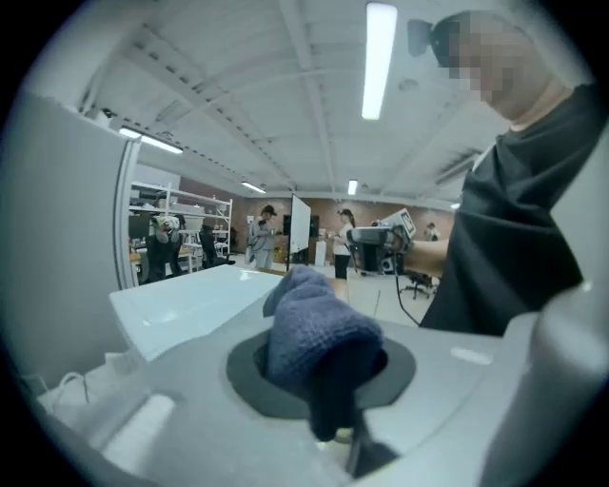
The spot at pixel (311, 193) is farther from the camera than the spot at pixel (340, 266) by 2.27 metres.
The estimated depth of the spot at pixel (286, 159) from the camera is 2.99 metres.
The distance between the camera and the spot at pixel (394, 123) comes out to 1.44 metres.
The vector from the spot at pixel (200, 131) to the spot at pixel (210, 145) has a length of 0.47 metres.
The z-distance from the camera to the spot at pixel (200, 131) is 1.73 metres.
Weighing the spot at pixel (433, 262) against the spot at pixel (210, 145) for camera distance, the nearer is the spot at pixel (433, 262).
